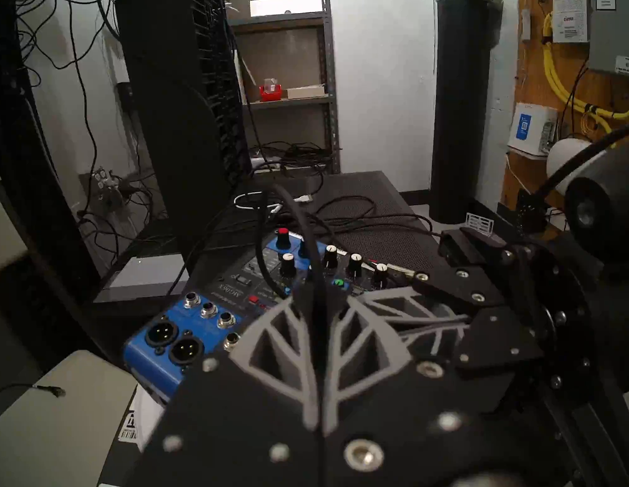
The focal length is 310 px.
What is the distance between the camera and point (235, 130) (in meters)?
0.755

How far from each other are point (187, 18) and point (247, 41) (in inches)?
49.18

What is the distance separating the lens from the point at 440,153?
1682 mm

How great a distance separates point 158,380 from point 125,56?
21.76 inches

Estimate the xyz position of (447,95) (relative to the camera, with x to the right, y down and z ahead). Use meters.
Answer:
(0.714, -0.783, 1.511)

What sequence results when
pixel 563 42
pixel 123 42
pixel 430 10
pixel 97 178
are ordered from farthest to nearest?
pixel 430 10 → pixel 97 178 → pixel 563 42 → pixel 123 42

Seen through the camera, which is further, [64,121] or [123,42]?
[64,121]

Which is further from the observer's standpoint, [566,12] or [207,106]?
[566,12]

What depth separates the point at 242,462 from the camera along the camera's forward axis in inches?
2.17

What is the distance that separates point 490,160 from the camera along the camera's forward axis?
155.3 centimetres

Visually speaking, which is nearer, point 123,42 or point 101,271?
point 123,42

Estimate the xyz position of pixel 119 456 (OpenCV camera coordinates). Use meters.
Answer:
(-0.140, 0.155, 0.192)

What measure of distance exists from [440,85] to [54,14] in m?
1.825

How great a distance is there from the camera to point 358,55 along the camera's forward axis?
1570 mm

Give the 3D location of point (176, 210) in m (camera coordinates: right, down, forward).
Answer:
(-0.286, -0.066, 0.620)

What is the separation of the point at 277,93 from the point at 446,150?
0.983m

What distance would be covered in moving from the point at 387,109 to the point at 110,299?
1663mm

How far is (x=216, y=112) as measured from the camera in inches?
24.43

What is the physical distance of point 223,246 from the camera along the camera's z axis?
444 mm

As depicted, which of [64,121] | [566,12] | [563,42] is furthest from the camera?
[64,121]

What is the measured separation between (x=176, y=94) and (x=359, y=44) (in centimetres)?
141.3

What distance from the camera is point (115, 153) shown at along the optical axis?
147.6cm

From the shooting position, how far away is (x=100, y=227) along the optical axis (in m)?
1.276
